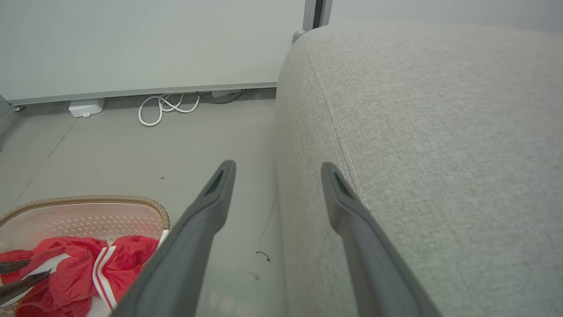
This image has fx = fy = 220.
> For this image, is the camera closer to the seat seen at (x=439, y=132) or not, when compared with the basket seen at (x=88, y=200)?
Yep.
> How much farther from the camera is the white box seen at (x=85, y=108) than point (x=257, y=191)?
15 cm.
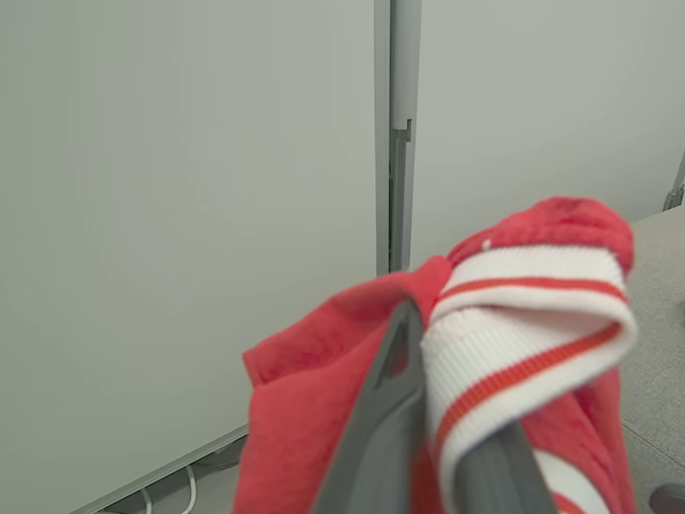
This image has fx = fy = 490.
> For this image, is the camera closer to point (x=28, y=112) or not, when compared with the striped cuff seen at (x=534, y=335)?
Nope.
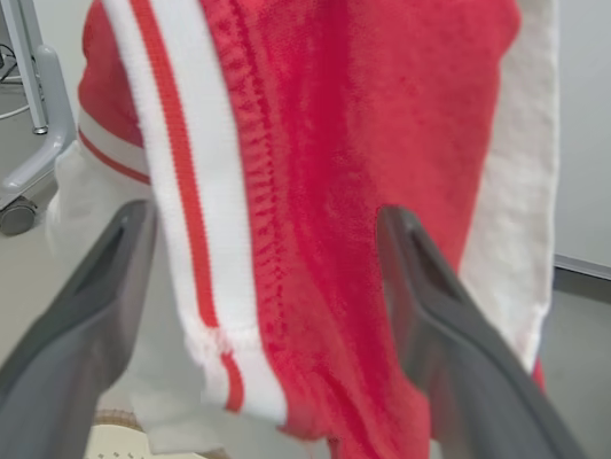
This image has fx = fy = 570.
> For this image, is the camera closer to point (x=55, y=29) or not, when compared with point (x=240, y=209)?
Nope.
